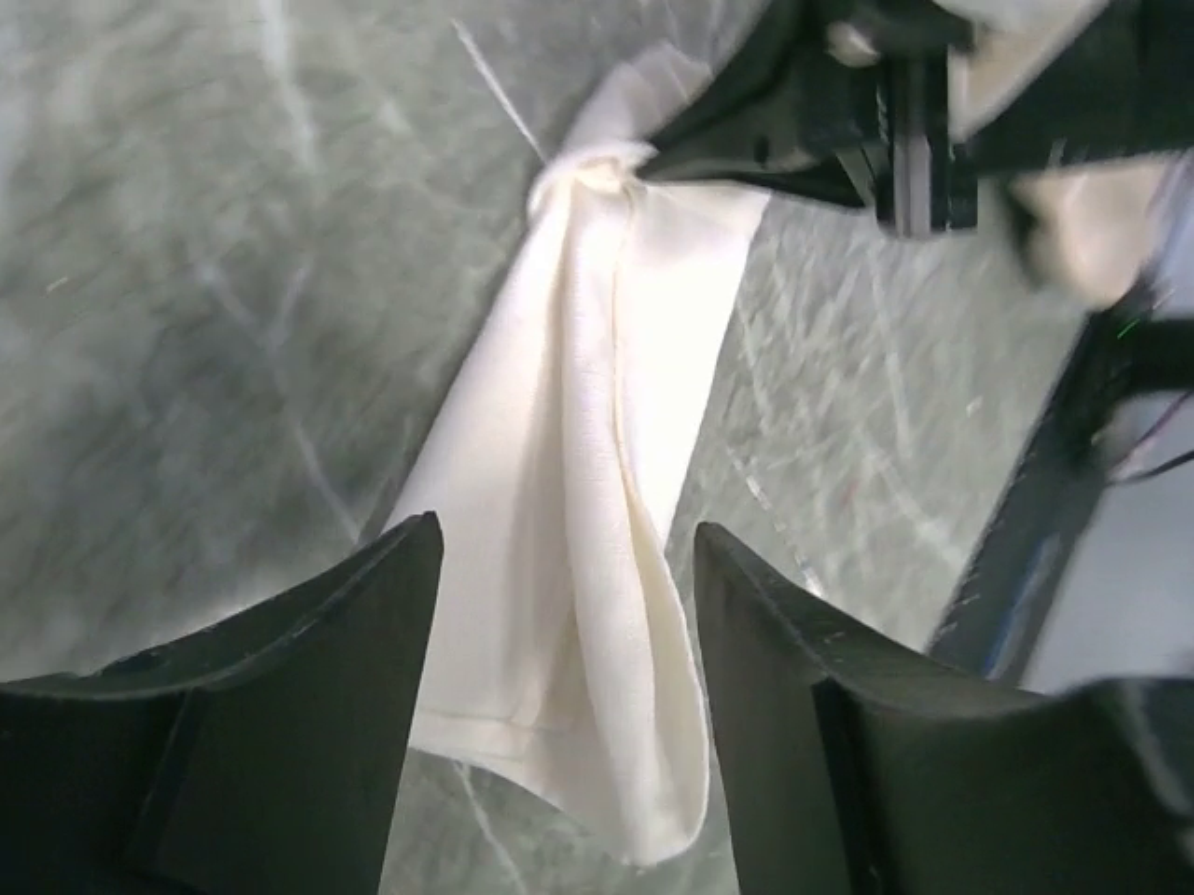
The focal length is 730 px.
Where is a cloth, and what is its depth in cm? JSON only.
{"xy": [562, 685], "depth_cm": 23.3}
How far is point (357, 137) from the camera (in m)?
0.206
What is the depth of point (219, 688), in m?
0.066
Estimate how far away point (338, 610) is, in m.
0.095
